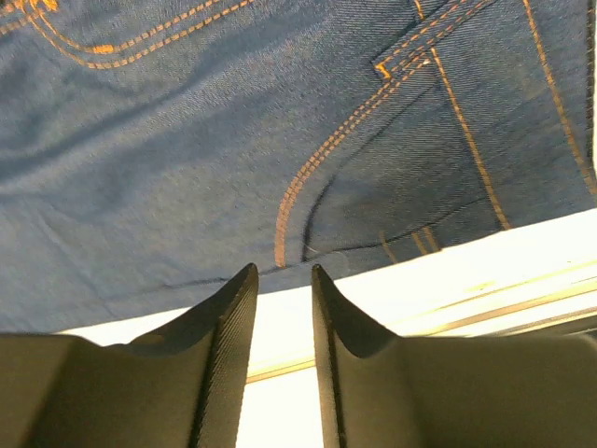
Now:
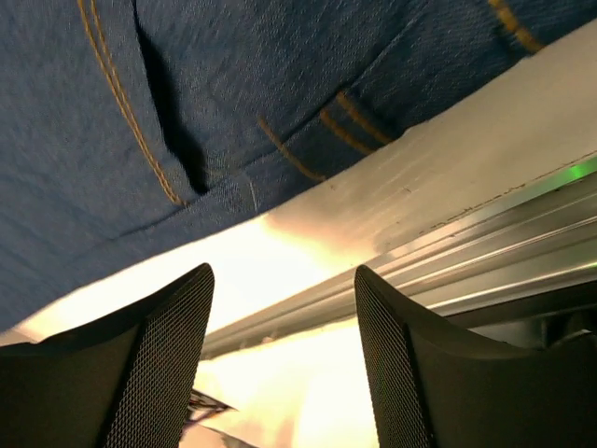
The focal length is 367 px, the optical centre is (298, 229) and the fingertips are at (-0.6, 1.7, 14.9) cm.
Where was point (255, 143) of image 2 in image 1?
[360, 240]
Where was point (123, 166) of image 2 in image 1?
[248, 235]
